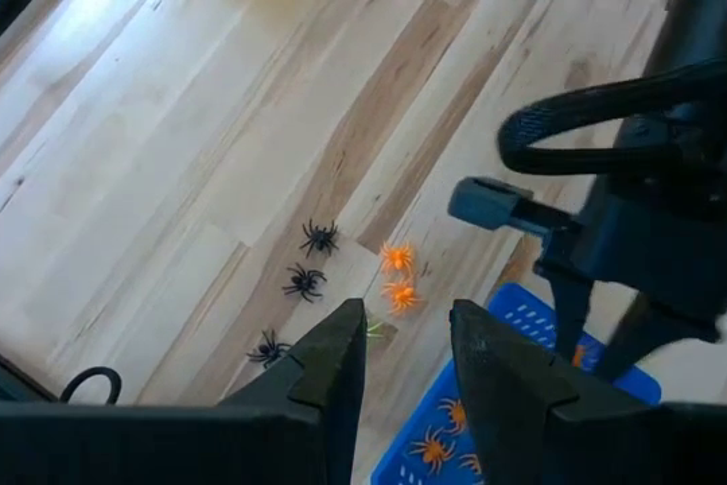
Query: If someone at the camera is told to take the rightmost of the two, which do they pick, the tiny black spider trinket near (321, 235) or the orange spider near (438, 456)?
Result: the orange spider
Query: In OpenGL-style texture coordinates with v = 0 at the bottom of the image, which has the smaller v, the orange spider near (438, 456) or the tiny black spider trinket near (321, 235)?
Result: the orange spider
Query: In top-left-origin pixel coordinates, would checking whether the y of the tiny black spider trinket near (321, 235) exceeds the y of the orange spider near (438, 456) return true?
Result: no
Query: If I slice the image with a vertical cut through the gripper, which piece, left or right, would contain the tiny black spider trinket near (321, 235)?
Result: left
